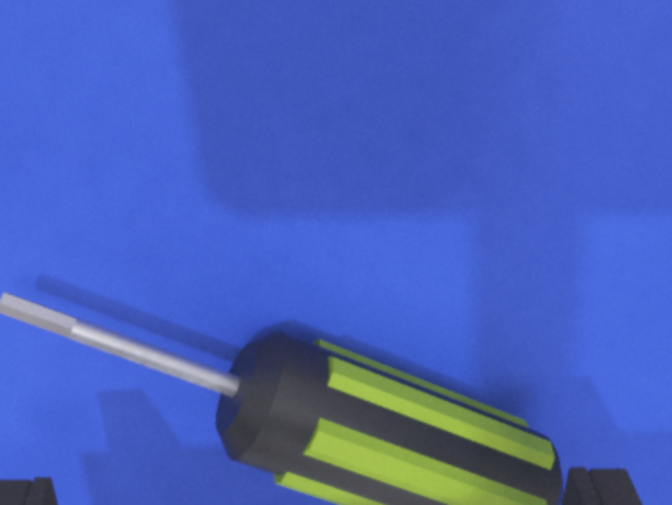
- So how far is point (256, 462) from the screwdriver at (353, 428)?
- 1.4 centimeters
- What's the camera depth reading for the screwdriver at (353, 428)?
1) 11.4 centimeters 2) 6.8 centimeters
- 1) 11.4 centimeters
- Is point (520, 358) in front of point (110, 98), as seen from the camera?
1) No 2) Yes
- 1) No
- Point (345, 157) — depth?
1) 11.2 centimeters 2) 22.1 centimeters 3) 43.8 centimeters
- 1) 11.2 centimeters
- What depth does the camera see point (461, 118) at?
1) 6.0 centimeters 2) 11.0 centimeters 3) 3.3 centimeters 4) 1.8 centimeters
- 2) 11.0 centimeters
